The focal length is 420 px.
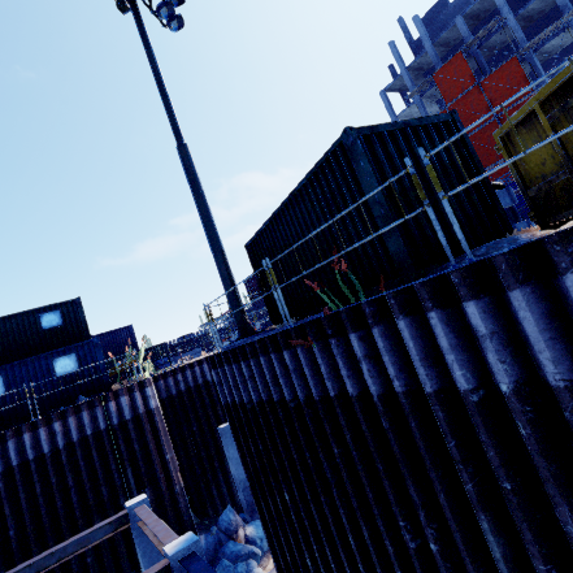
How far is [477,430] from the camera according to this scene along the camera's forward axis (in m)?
4.72

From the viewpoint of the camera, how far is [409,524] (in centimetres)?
618

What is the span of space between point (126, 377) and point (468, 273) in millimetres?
22208

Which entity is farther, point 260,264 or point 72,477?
point 72,477

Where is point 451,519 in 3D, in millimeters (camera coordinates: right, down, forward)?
(1998, 2787, 5402)

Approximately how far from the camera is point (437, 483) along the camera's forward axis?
5.44 m

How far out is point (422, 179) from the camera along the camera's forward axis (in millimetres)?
6812

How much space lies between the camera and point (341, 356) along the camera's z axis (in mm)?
6397

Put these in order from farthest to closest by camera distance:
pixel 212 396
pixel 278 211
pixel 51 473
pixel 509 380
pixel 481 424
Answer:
1. pixel 212 396
2. pixel 51 473
3. pixel 278 211
4. pixel 481 424
5. pixel 509 380

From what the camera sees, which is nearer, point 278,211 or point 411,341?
point 411,341

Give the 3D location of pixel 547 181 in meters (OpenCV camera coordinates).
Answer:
(3.51, -1.44, 5.59)

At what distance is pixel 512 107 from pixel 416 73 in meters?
15.8

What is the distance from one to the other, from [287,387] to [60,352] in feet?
48.8

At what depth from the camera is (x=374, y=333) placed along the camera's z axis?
222 inches

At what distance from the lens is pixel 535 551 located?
4.55m

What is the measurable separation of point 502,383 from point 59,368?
19.1 meters

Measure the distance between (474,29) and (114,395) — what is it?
51.1 meters

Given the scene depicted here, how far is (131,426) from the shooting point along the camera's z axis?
56.5ft

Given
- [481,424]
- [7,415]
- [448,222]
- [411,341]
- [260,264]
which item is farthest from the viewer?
[7,415]

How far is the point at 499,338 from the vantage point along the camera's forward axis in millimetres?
4263

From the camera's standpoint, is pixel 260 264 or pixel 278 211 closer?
pixel 278 211

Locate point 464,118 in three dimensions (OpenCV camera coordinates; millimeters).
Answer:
(18398, -17499, 42122)

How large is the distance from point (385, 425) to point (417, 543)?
1712 mm
